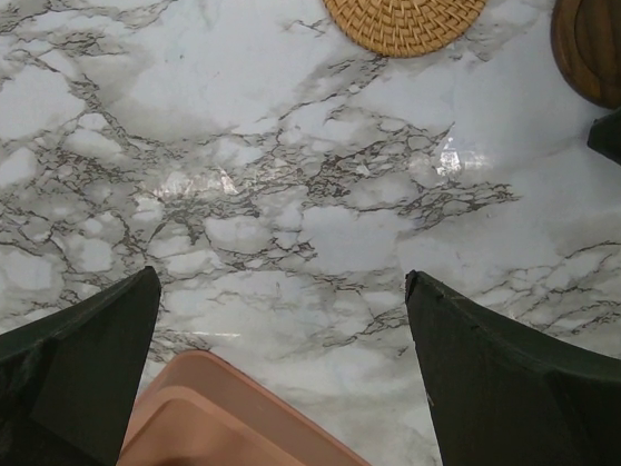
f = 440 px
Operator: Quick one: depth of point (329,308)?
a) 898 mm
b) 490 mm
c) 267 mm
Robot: c)
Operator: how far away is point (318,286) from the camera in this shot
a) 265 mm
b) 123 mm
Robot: a)
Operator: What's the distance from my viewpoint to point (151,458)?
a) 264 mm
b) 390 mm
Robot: a)
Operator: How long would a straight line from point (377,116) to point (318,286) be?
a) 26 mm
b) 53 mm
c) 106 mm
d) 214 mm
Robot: c)
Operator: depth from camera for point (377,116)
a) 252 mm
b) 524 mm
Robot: a)
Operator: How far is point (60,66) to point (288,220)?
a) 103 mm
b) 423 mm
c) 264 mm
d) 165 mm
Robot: d)
